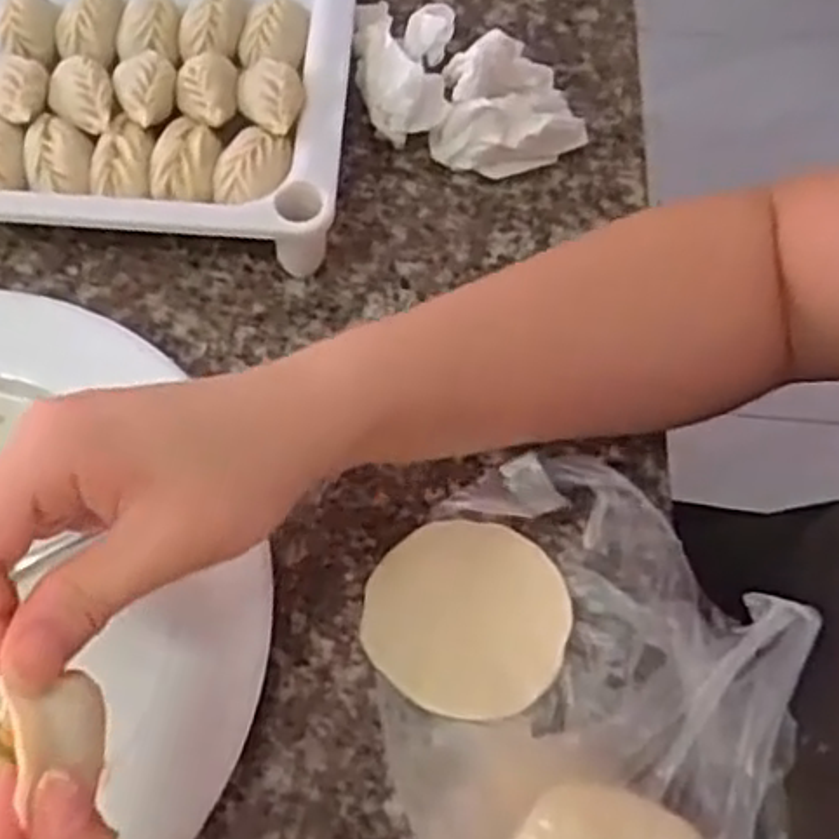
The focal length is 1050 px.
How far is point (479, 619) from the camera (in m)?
0.377
